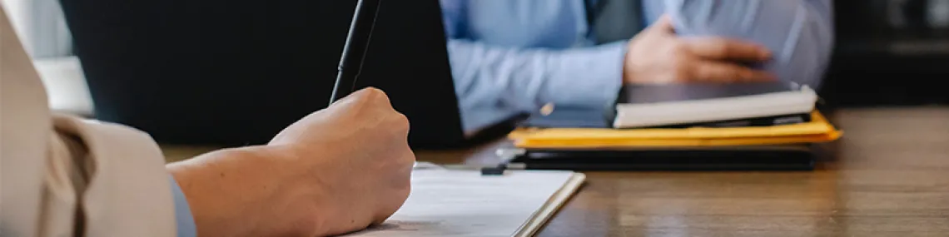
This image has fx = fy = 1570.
Actual length of the closed book, please. Report lengths in m.

around 0.20 m

Guess how far the closed book is from the lens. Report lengths in m.

around 1.56 m

What is the maximum extent of the yellow folder in m?

around 0.32 m

How far do you reckon the yellow folder located at (x=678, y=136) is from the closed book located at (x=712, y=103) in m?

around 0.06 m

